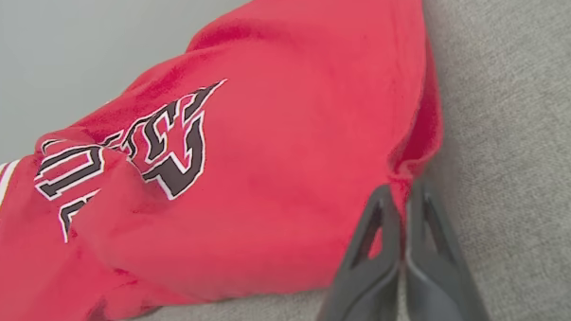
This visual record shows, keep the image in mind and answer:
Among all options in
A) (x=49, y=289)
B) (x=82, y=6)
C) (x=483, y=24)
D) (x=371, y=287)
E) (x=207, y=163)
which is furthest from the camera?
(x=82, y=6)

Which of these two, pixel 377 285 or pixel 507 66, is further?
pixel 507 66

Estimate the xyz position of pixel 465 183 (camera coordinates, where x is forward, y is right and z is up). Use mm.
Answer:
(139, 56, -7)

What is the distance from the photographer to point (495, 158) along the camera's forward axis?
135 millimetres

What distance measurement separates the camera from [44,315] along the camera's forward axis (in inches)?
11.07

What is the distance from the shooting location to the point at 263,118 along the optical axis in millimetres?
213

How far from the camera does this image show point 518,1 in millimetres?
159

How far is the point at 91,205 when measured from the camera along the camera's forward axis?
26.4cm

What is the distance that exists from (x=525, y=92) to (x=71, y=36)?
65.5 cm

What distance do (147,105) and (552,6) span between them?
0.853ft

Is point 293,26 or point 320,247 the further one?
point 293,26

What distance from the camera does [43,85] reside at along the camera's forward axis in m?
0.744

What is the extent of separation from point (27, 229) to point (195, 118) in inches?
6.06

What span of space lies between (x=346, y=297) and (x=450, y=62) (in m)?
0.126

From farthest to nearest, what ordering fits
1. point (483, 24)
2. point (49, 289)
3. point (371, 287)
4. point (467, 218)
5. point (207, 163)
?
point (49, 289) > point (207, 163) > point (483, 24) > point (467, 218) > point (371, 287)

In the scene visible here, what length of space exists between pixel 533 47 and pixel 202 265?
0.476 ft

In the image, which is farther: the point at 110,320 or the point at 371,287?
the point at 110,320

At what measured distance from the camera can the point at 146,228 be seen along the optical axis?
0.226 metres

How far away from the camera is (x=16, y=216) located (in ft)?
1.122

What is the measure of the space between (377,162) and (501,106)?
45 mm

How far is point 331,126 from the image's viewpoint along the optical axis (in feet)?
0.599

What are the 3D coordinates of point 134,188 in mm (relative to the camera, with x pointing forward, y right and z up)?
(254, -71, -14)

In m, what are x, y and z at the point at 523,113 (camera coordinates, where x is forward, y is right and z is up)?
(0.134, 0.074, 0.015)
